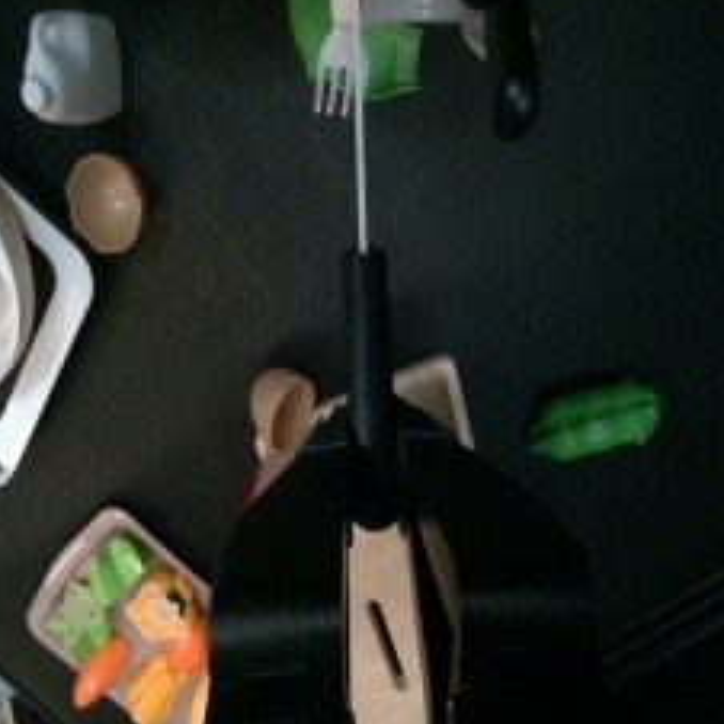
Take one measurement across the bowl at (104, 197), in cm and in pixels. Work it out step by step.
Physical size ≈ 4.2 cm
Edge pixels: (68, 203), (142, 203)
Size in the image = 142 − 68 = 74 px
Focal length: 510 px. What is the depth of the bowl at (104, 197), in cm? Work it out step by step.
Distance = focal length × physical size ÷ size in the image = 510 × 4.2 ÷ 74 = 28.9 cm
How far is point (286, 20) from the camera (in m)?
0.280
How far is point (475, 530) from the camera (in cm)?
8.3
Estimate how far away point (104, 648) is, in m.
0.426
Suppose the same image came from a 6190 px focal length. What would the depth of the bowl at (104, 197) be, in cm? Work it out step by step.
Distance = focal length × physical size ÷ size in the image = 6190 × 4.2 ÷ 74 = 351.3 cm
